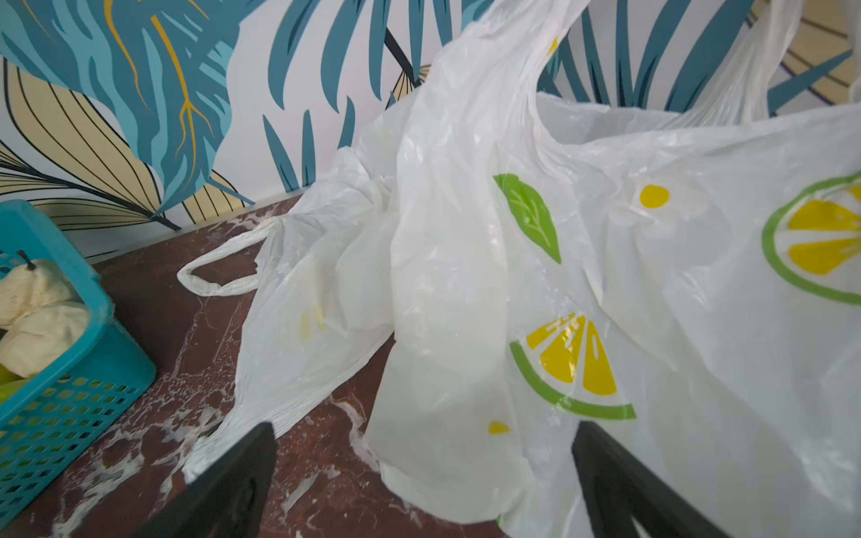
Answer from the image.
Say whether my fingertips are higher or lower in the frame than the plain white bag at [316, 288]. lower
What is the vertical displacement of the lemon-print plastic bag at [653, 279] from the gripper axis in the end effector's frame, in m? 0.016 up
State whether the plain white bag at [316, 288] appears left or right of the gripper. left
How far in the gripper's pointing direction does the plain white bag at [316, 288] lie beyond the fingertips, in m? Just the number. 0.096
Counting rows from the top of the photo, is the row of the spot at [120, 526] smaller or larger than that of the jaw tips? larger
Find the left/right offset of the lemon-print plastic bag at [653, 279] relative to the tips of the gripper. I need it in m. 0.112 to the right
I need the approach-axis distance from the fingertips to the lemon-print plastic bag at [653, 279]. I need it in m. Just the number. 0.069
